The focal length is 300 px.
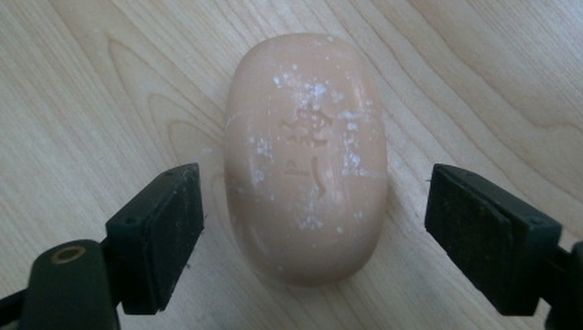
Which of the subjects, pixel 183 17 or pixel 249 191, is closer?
pixel 249 191

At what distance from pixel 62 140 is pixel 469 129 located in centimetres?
17.4

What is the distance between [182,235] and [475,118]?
121mm

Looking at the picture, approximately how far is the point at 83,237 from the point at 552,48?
21.4cm

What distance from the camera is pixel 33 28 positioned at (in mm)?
132

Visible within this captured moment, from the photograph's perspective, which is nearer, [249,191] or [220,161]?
[249,191]

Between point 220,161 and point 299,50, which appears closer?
point 299,50

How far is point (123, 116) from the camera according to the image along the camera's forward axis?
128mm

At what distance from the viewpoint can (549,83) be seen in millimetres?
124

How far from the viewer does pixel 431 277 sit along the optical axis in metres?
0.121

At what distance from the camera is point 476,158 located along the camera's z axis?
123mm

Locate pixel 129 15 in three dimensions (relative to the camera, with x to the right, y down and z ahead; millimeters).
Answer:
(-71, -66, 131)

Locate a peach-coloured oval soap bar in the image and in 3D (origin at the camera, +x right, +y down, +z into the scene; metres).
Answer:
(307,154), at (0.006, -0.004, 0.097)

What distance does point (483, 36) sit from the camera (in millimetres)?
126

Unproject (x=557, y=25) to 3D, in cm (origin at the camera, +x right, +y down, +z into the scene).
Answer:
(11.3, -5.9, 12.5)

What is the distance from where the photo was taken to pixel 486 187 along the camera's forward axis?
77mm

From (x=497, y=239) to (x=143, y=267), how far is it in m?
0.080

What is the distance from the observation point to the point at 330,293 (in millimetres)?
121
